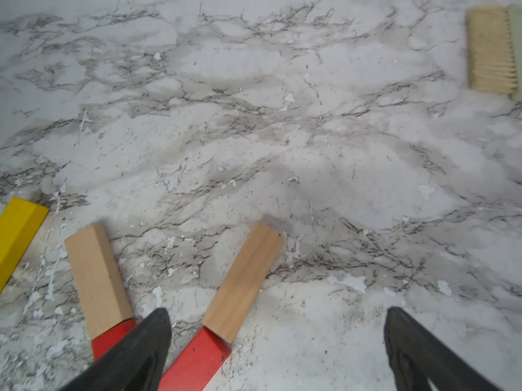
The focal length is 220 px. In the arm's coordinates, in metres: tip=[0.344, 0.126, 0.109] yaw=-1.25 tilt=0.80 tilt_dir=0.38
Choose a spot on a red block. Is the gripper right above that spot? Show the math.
Red block: at (187, 376)
Where the gripper would land: (279, 300)
Offset right in the picture ~ -0.070 m
Offset up in the picture ~ -0.049 m
Picture right, in the arm's axes = (cos(yaw), sin(yaw)) = (cos(-1.25), sin(-1.25)) = (0.315, -0.949)
Picture up, in the arm's axes = (-sin(yaw), cos(yaw)) = (0.949, 0.315)
Move = offset right * picture right + offset up * picture up = -0.070 * (0.315, -0.949) + (-0.049) * (0.949, 0.315) = (-0.069, 0.051) m
Goal = tip + move = (0.344, 0.126) + (-0.069, 0.051) = (0.275, 0.177) m
Length of the move = sqrt((-0.069)**2 + 0.051**2) = 0.086 m
Lined up (within 0.02 m)? 0.086 >= 0.02, so no
